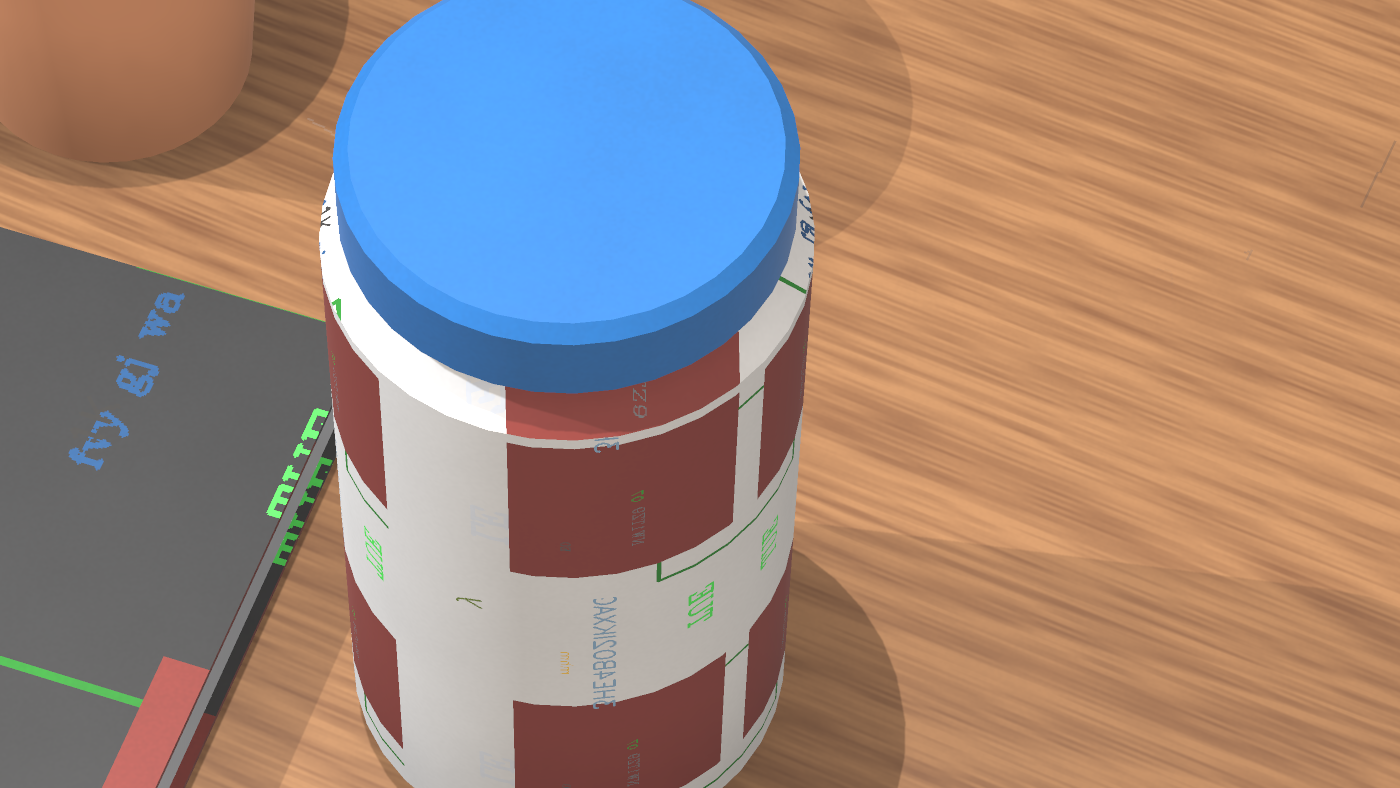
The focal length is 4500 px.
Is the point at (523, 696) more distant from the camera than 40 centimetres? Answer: Yes.
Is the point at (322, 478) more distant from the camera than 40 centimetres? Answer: Yes.
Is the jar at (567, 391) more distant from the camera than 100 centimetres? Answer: No.
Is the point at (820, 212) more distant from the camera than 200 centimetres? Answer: No.
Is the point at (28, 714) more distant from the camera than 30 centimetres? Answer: Yes.
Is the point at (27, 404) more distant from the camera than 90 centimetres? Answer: No.
